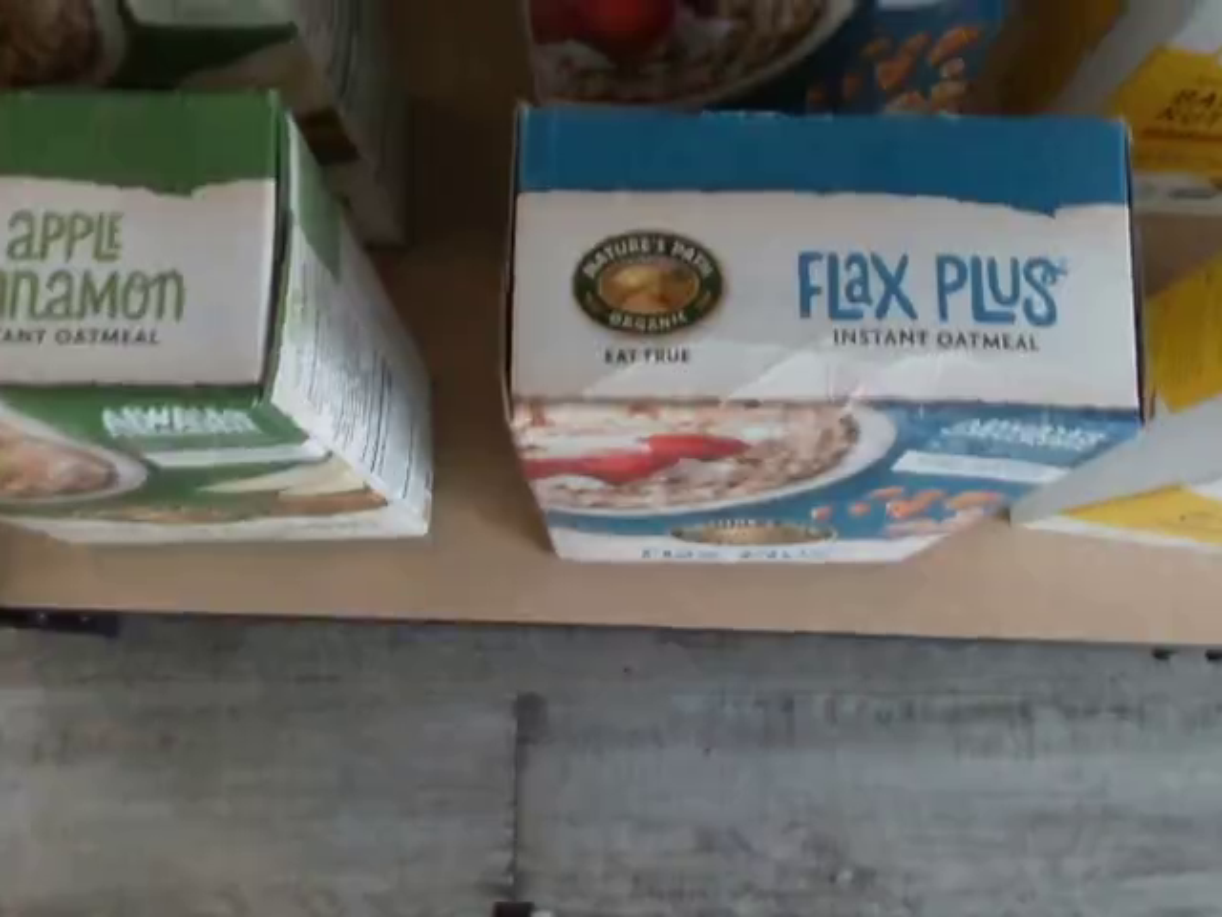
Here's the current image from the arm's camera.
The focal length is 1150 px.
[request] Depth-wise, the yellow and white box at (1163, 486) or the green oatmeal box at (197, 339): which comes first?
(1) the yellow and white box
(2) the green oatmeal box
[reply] (2) the green oatmeal box
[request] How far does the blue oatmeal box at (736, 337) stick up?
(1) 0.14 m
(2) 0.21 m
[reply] (2) 0.21 m
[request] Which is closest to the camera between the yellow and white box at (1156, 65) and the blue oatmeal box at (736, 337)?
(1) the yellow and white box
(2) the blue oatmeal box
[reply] (2) the blue oatmeal box
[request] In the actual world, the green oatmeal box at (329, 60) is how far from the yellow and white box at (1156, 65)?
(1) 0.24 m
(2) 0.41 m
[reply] (1) 0.24 m
